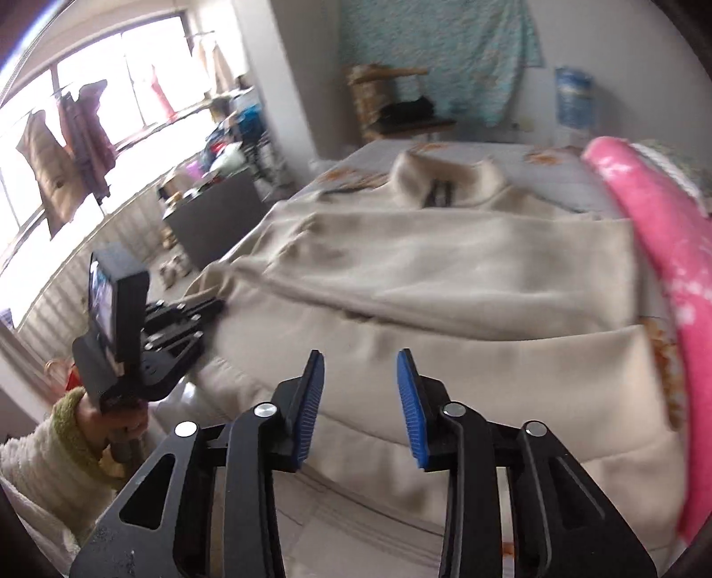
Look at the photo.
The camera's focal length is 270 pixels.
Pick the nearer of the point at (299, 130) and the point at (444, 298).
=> point at (444, 298)
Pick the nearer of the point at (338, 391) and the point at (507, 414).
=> point at (507, 414)
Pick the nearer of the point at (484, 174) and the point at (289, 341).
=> point at (289, 341)
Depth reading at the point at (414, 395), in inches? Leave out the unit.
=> 3.4
